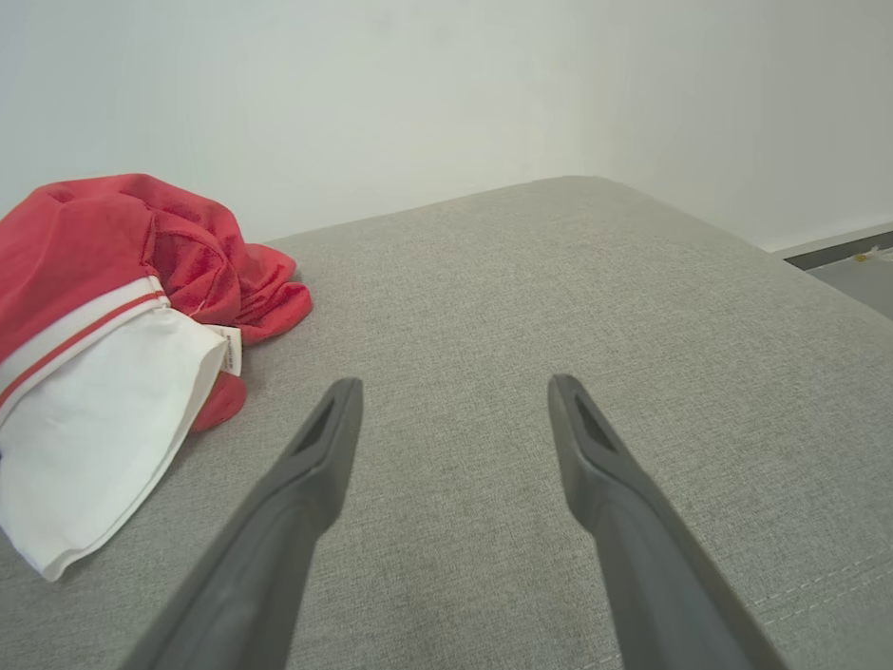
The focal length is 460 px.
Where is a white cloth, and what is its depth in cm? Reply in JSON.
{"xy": [93, 430], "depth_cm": 22.9}
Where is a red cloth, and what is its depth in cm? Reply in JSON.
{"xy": [97, 234], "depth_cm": 22.6}
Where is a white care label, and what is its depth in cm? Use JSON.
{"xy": [232, 362], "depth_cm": 24.7}
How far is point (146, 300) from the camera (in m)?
0.23
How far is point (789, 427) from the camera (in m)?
0.22
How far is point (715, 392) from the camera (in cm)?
23.6
